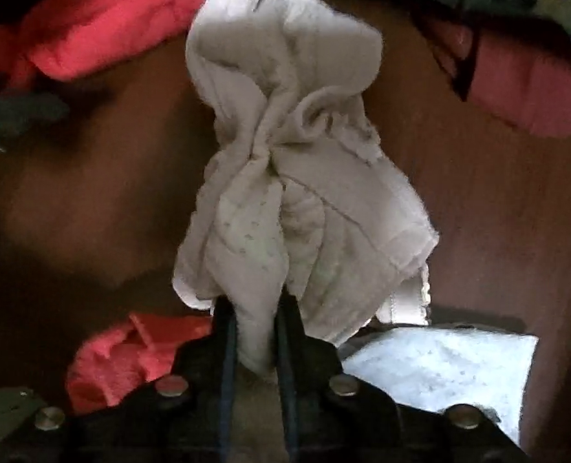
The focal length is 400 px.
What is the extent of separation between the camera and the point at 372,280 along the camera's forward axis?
125 millimetres

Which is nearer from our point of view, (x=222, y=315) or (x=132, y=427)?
(x=132, y=427)

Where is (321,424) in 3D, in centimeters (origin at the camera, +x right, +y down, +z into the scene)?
(0.7, 3.6, 6.9)

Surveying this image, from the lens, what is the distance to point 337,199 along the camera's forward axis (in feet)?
0.41

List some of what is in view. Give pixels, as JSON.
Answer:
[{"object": "open dark wooden drawer", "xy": [538, 214]}, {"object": "cream quilted cotton underwear", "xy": [299, 149]}]

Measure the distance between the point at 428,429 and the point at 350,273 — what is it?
0.206 feet

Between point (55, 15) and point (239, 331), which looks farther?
point (55, 15)

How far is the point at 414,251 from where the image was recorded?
0.13 meters

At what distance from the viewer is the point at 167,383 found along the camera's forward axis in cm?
7.5

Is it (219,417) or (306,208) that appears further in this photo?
(306,208)

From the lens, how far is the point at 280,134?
12.6 centimetres

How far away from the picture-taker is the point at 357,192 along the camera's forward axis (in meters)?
0.13

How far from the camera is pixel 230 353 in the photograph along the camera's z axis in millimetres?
91

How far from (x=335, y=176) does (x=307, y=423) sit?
79 mm

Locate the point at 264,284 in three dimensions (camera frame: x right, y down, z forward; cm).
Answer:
(-0.5, 1.4, 10.3)

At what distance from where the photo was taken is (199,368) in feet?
0.27

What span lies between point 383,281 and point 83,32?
0.585ft

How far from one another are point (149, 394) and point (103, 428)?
0.01 m
